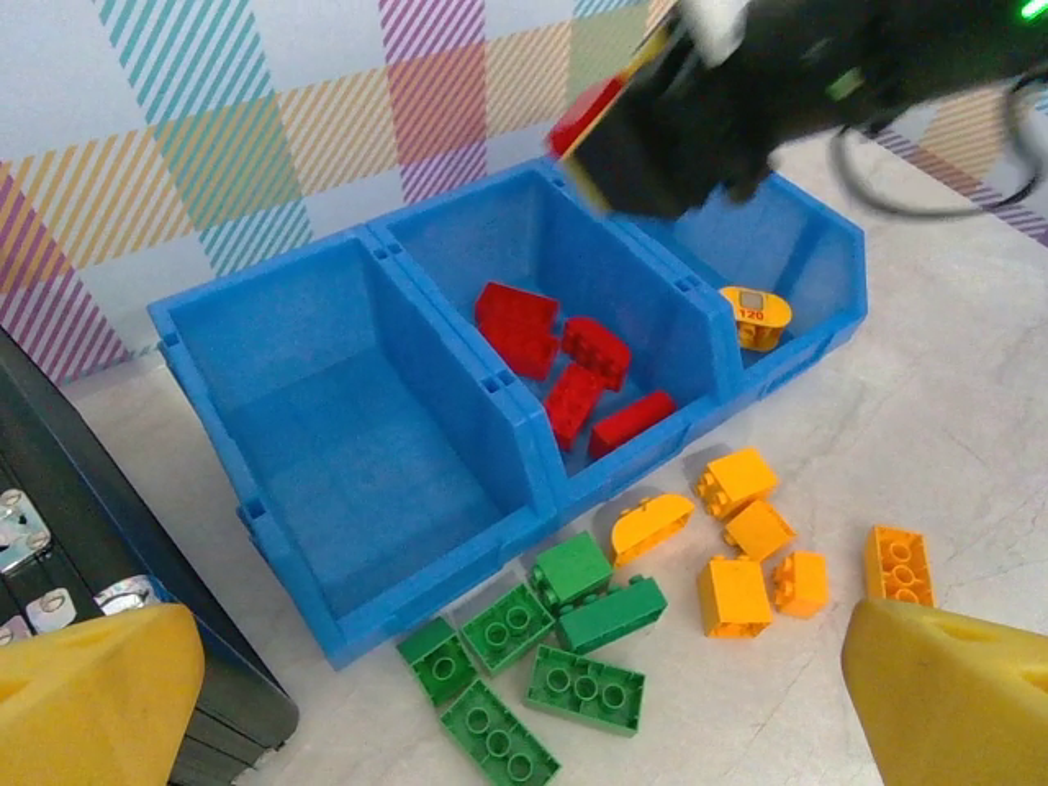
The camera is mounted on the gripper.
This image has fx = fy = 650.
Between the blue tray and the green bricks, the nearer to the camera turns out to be the green bricks.
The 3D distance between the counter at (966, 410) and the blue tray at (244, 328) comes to five hundred sixty-two millimetres.
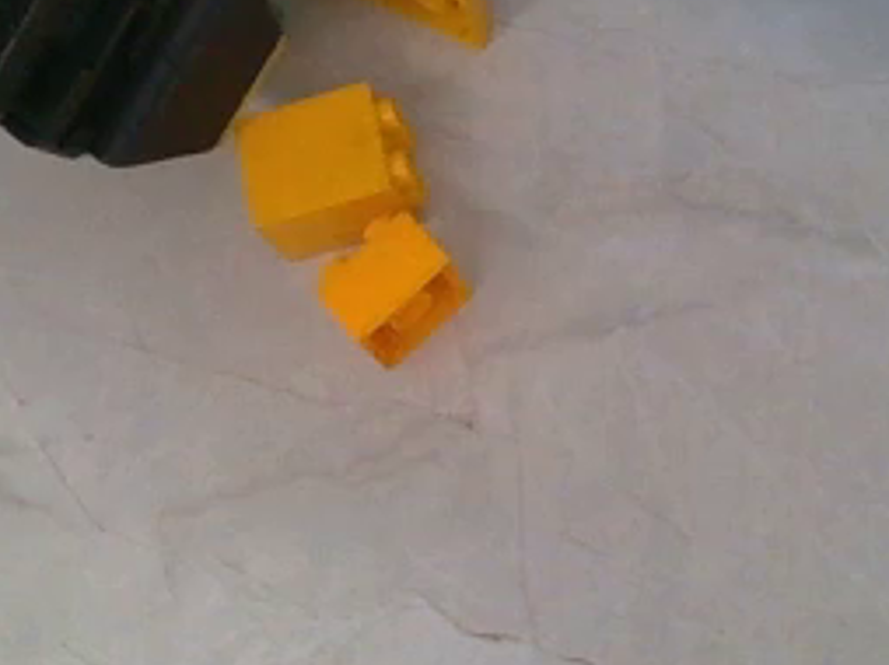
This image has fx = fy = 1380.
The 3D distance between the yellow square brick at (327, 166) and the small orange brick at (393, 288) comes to thirty-nine millimetres.
